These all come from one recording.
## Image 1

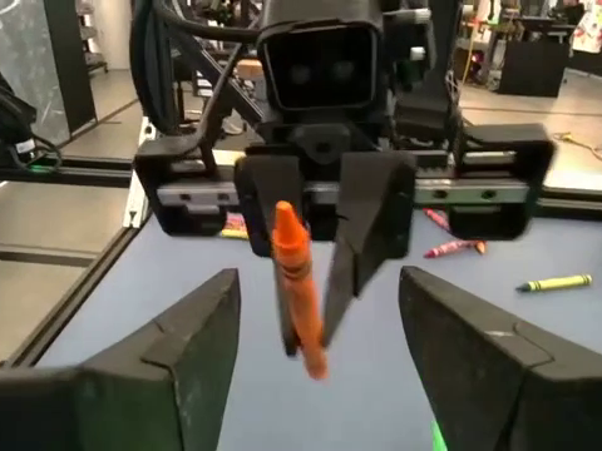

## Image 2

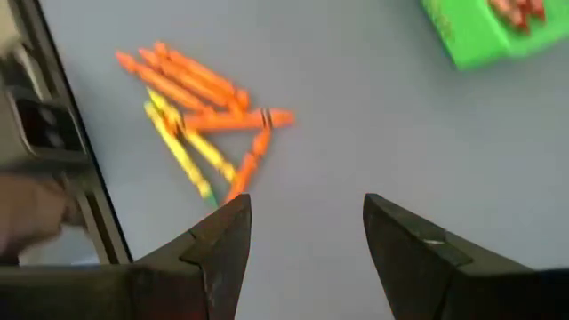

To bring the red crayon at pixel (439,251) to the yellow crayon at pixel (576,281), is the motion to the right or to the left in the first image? right
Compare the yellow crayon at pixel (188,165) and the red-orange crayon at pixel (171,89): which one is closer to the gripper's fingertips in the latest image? yellow crayon
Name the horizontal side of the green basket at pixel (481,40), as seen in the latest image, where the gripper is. left
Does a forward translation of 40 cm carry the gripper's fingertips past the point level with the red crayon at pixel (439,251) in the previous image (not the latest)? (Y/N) Y
